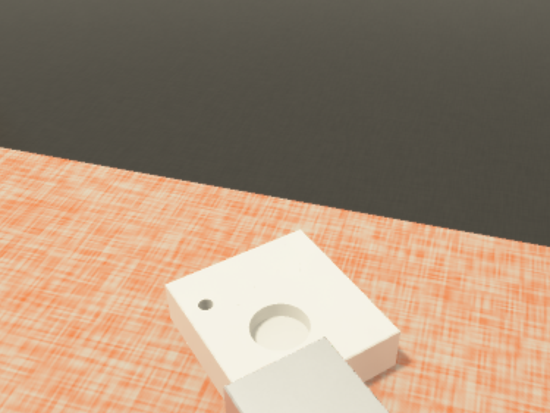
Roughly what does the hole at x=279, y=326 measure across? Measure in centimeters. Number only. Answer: 2.2
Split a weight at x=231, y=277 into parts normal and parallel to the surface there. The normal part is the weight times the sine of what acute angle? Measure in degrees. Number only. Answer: 90
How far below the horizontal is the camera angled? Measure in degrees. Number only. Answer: 38
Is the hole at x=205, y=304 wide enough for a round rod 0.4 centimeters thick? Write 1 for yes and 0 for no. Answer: 1
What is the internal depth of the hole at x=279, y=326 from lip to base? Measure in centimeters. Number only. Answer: 0.7
